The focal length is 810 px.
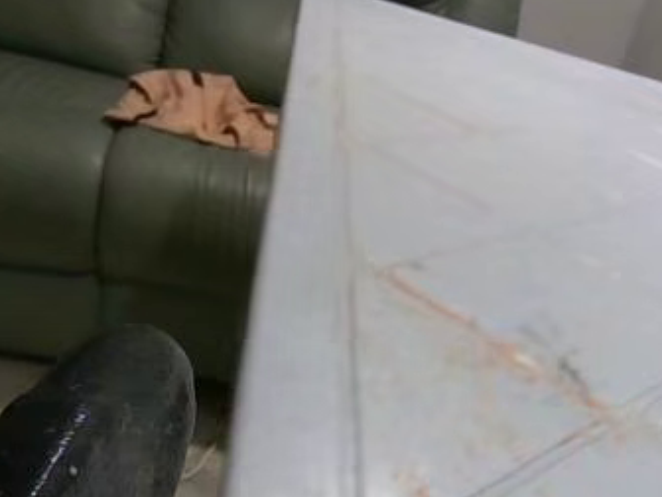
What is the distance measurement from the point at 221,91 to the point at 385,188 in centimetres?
93.2

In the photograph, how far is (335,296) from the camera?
0.298m

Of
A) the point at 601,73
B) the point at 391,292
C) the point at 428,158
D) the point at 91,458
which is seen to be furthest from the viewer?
the point at 601,73

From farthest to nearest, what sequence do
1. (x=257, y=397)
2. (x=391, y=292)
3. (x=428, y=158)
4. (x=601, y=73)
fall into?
(x=601, y=73) > (x=428, y=158) > (x=391, y=292) > (x=257, y=397)

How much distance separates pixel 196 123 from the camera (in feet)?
3.834

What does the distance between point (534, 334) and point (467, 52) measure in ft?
1.628

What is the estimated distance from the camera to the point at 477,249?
0.367 m

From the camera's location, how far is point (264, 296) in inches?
11.29

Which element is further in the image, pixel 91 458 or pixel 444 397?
pixel 444 397

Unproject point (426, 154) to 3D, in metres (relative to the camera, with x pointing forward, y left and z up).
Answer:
(0.471, -0.056, 0.055)

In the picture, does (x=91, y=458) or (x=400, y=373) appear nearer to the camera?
(x=91, y=458)

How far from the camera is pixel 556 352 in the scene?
11.82 inches

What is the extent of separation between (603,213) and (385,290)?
0.664 feet

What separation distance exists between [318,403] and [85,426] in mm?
171

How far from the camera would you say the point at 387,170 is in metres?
0.431

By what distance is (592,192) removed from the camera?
48.5 centimetres

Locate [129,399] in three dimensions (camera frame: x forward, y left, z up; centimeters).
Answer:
(8.2, 2.1, -1.5)

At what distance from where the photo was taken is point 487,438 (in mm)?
244

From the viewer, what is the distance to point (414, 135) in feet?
1.641

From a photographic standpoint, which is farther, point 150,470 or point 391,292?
point 391,292

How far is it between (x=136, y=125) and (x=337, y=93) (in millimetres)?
660

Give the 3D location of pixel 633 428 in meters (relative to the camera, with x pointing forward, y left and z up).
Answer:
(0.266, -0.105, -0.062)

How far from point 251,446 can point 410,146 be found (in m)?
0.291
